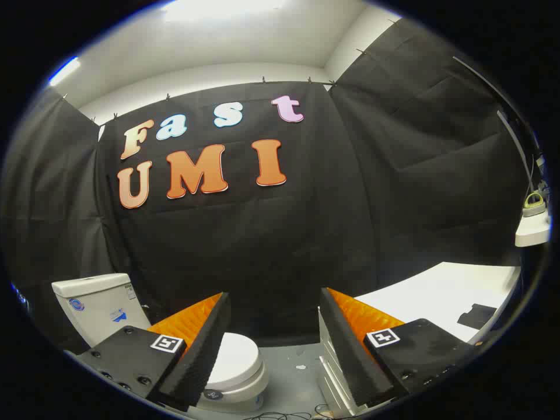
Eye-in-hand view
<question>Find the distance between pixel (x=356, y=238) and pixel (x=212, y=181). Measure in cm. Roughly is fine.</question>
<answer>103 centimetres</answer>
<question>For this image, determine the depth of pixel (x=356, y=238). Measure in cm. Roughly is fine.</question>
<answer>117 centimetres</answer>
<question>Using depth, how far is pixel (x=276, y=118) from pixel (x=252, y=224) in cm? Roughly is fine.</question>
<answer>88 centimetres</answer>
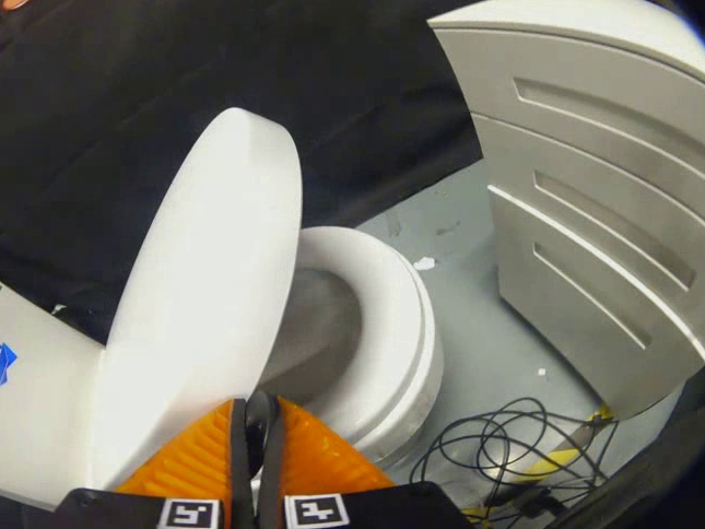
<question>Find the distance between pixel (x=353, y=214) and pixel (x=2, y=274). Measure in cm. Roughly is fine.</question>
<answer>138 centimetres</answer>
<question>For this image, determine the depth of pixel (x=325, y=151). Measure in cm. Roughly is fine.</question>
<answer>109 centimetres</answer>
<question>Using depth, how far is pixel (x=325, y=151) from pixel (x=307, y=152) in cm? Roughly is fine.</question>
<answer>6 centimetres</answer>
